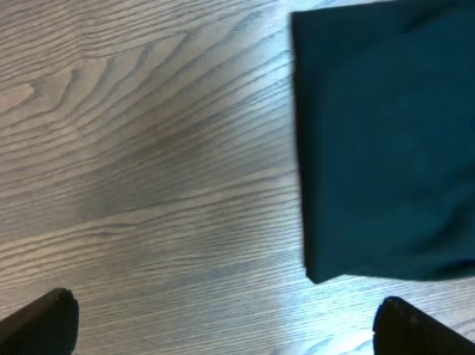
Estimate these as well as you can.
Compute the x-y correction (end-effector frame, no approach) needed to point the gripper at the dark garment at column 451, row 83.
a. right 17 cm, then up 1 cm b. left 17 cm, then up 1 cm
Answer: a
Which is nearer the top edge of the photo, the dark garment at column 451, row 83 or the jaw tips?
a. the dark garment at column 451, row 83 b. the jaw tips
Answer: a
